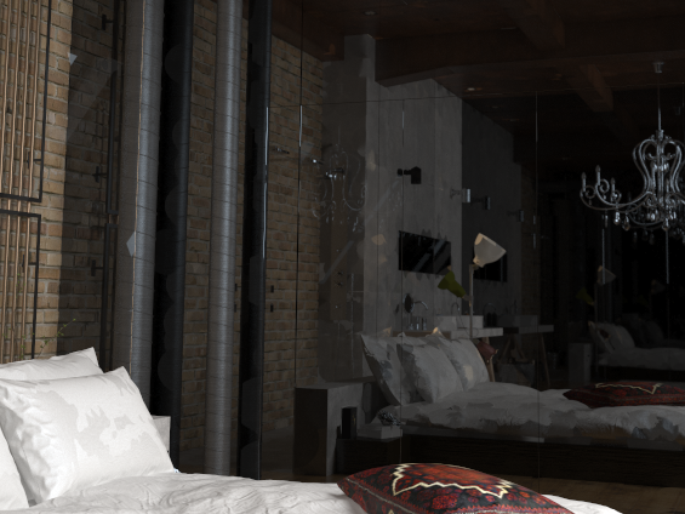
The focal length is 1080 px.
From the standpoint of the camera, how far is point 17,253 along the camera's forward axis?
13.2 ft

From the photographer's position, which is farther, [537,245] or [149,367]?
[149,367]

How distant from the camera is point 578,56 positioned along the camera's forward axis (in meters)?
4.98

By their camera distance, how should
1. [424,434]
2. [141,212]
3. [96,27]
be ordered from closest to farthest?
1. [96,27]
2. [424,434]
3. [141,212]

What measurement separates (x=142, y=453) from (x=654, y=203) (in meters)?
2.55

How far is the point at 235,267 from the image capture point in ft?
18.3

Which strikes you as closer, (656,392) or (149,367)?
(656,392)

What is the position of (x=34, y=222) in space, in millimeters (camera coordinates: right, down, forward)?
(-1181, -133, 4117)

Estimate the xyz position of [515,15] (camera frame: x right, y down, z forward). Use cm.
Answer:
(83, -116, 510)

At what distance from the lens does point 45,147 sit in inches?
164

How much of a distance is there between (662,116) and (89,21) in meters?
2.56

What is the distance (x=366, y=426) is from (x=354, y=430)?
67mm

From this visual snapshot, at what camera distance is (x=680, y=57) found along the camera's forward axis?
4.82 m

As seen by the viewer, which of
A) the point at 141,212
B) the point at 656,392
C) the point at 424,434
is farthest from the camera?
the point at 141,212

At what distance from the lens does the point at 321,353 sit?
5388 mm

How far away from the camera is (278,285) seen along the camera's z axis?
5496 mm

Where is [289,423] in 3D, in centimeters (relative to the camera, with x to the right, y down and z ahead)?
(-27, 83, 544)

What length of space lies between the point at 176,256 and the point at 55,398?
2374mm

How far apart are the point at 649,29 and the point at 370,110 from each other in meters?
1.39

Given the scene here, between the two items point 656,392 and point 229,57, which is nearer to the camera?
point 656,392

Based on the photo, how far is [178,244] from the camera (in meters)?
5.72

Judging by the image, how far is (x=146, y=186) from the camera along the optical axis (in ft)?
18.2

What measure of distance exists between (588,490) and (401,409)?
931 mm
